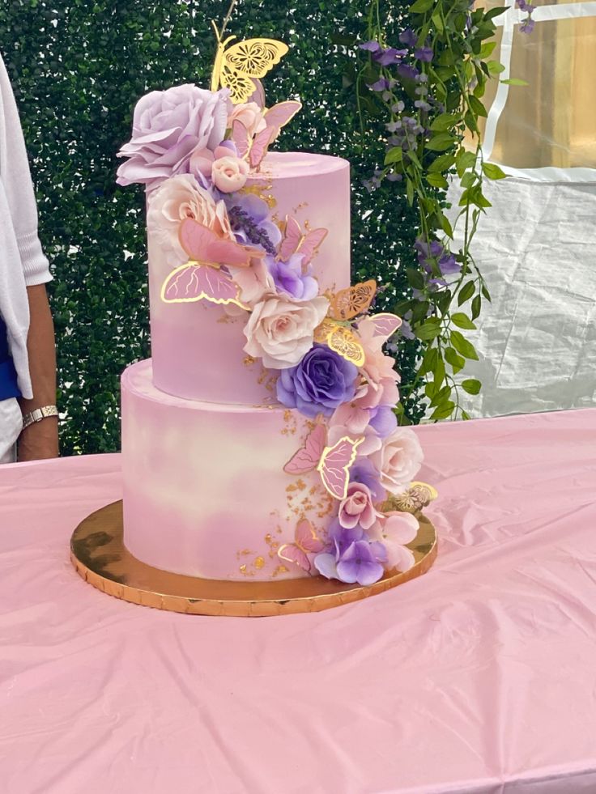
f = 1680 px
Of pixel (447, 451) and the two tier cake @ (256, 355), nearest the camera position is the two tier cake @ (256, 355).
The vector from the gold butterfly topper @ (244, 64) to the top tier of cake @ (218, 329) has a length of 0.8 ft.
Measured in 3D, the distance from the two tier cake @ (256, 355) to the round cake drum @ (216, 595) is 0.6 ft.
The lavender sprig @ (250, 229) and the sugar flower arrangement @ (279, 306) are 0.2 ft apart.
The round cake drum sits 4.4 ft from the camera.
